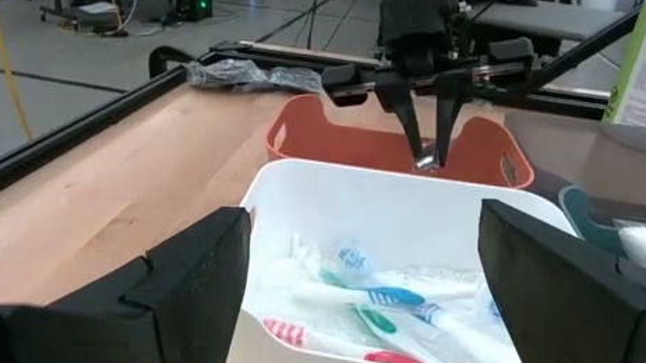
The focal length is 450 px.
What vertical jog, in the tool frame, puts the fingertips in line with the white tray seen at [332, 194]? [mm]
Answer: 94 millimetres down
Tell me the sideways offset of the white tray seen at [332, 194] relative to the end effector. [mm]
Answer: 3 millimetres left
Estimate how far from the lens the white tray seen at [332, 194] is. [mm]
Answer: 323 millimetres
